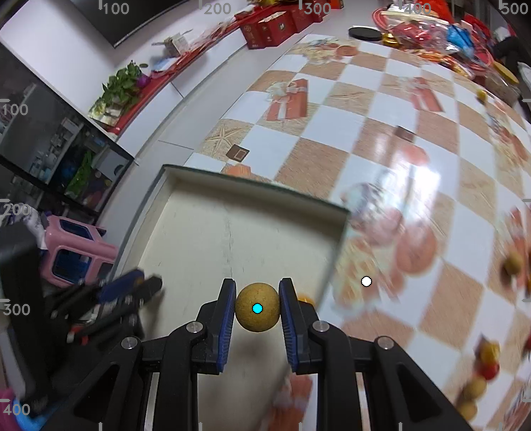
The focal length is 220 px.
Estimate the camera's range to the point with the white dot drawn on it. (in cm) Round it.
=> 16
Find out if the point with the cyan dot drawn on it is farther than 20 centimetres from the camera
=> No
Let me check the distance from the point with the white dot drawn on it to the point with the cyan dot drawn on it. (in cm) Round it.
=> 11
